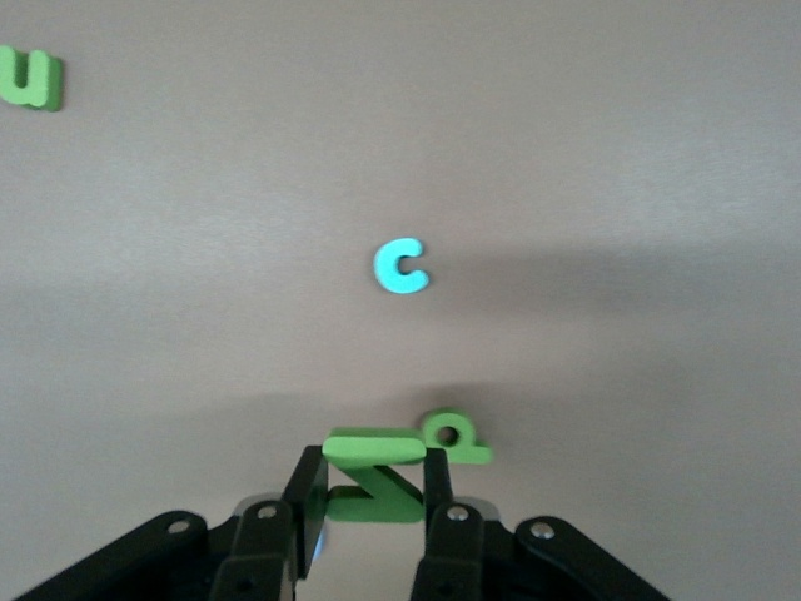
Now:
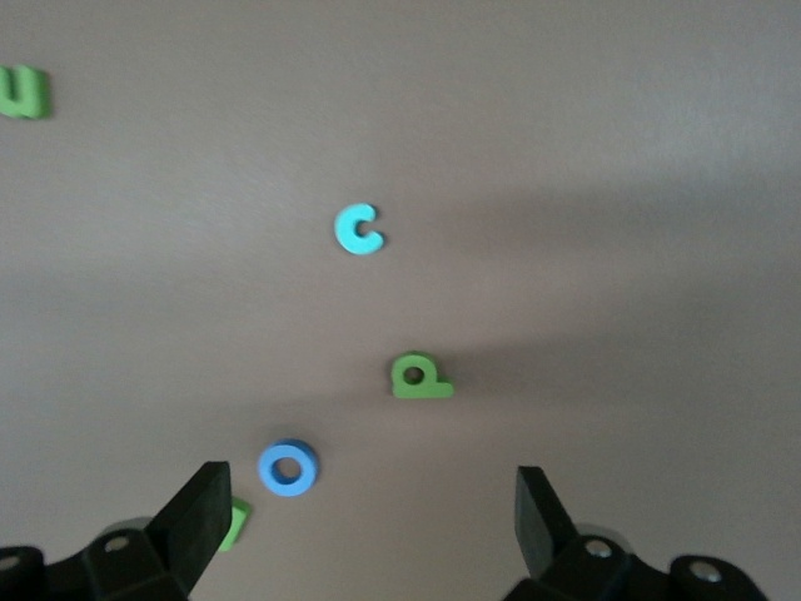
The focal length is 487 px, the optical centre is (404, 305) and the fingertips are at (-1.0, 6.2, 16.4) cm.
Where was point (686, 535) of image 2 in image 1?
out of view
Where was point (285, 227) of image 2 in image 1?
[317, 256]
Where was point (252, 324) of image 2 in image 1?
[268, 362]
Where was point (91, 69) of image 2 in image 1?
[115, 62]
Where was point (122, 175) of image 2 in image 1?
[134, 181]
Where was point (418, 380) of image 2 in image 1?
[452, 441]
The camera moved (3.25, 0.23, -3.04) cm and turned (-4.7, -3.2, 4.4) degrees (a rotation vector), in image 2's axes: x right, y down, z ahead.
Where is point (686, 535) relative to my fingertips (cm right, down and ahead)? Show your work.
Match in image 1: out of view, so can't triangulate
Depth by eye ~ 28.2 cm
Right of the camera ~ 16.6 cm
Down from the camera ~ 13.5 cm
From the fingertips = (right, down, depth) - fingertips = (16.6, 13.5, 28.2) - (-1.0, 6.2, 16.4) = (17.6, 7.3, 11.8) cm
Between the fingers? no
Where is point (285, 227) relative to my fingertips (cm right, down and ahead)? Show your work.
Match in image 1: (317, 256)
Lens distortion: small
Without the rotation = (317, 256) rotated by (4.7, 3.2, -4.4) degrees = (339, 222)
Shift in x = 339 - 285 = 54 px
Pixels from centre = 339 - 404 = -65 px
Depth = (focal length * move right - pixels from centre * move ahead) / shift = (487 * 3.25 - (-65) * (-3.04)) / 54 = (1582.75 - 197.6) / 54 = 1385.15 / 54 = 25.7 cm
Right of the camera = (x - centre x) * depth / focal length = (285 - 404) * 25.7 / 487 = -6.3 cm
Down from the camera = (y - centre y) * depth / focal length = (227 - 305) * 25.7 / 487 = -4.1 cm
From the fingertips = (right, down, depth) - fingertips = (-6.3, -4.1, 25.7) - (-1.0, 6.2, 16.4) = (-5.3, -10.3, 9.3) cm
Between the fingers? no
